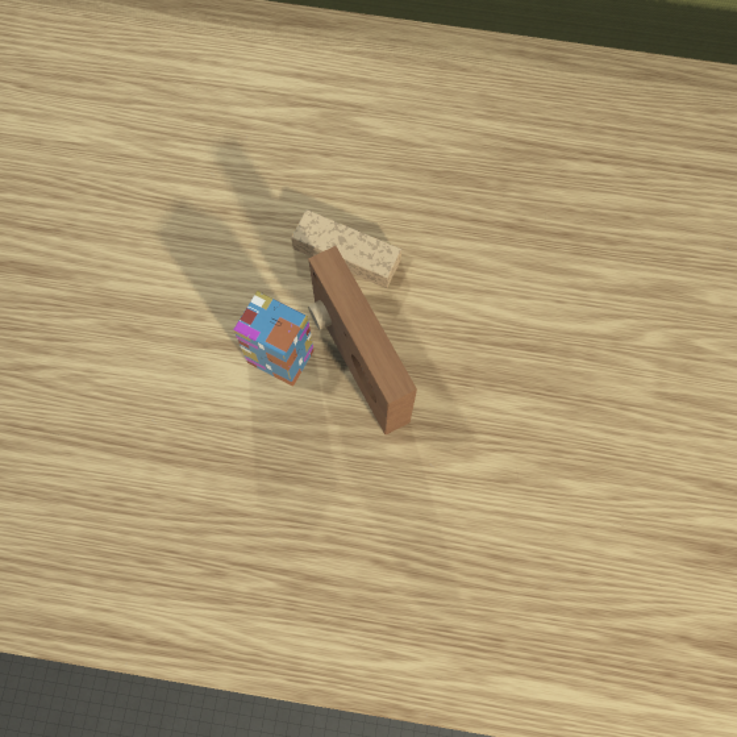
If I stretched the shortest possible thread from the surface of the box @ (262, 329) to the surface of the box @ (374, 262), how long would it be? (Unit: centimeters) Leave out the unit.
7.6
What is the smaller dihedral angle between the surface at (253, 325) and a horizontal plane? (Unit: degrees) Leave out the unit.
0
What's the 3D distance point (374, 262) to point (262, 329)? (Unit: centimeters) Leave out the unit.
13.5
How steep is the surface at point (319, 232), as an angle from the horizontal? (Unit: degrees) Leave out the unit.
0
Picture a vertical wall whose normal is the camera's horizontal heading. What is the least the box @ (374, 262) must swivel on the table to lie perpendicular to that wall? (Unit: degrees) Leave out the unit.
66
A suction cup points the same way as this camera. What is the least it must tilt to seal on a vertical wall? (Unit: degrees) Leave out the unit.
73
